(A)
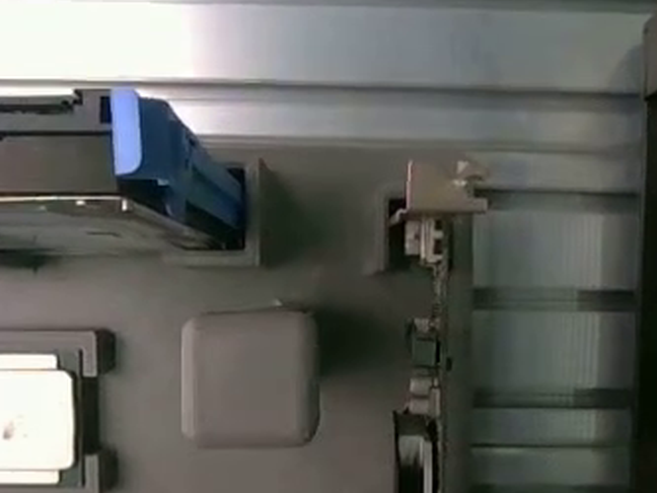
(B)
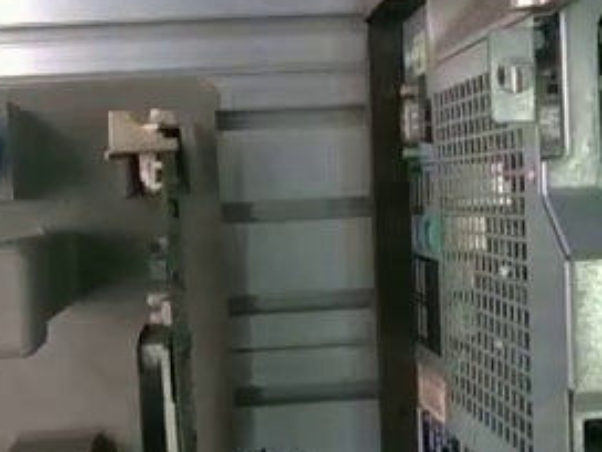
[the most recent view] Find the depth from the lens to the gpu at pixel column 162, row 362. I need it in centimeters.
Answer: 29.3 cm.
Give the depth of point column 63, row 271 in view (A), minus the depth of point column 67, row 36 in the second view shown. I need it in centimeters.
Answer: -5.7 cm.
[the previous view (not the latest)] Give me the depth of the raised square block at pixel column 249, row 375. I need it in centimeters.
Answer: 16.5 cm.
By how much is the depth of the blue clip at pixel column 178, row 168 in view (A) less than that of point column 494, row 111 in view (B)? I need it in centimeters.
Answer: 6.2 cm.
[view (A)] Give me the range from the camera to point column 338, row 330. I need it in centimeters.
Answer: 30.5 cm.
